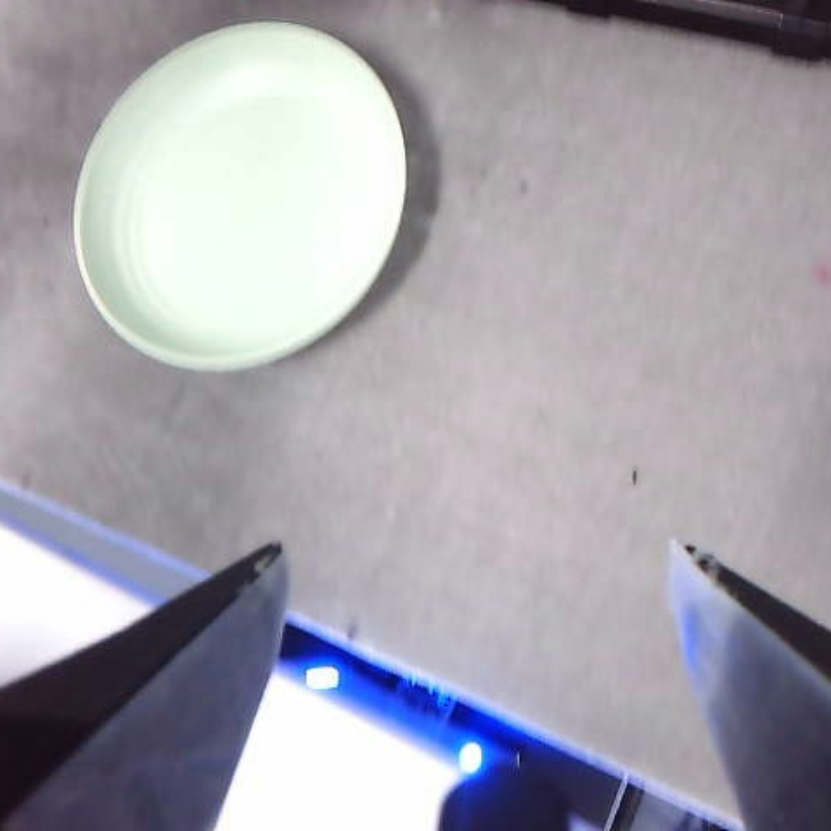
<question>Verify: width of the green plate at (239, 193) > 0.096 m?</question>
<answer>yes</answer>
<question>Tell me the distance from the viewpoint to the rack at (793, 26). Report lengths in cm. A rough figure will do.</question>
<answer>about 38 cm</answer>
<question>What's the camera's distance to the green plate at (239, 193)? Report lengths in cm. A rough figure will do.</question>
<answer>about 46 cm</answer>
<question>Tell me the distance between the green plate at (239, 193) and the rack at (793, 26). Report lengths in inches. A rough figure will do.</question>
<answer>about 12 in</answer>
